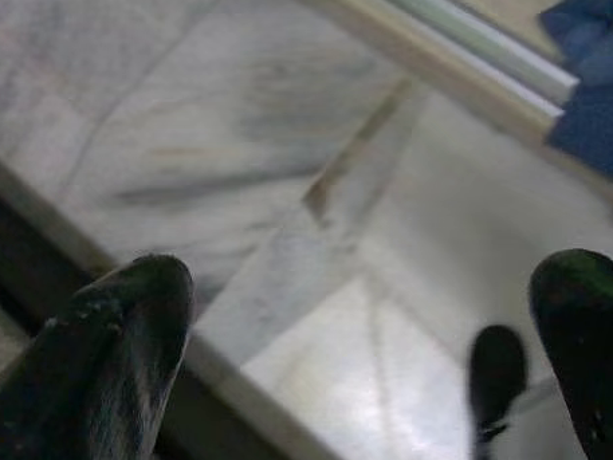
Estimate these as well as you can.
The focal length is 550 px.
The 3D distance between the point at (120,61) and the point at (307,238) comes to 14.4 inches.
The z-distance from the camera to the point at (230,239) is 27.6 inches.
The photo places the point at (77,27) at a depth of 31.3 inches.
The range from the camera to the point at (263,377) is 26.0 inches.
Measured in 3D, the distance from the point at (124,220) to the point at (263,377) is 10.8 inches.
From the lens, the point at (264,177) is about 27.8 inches away.
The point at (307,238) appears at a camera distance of 26.9 inches.
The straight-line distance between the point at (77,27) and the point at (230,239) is 15.2 inches.
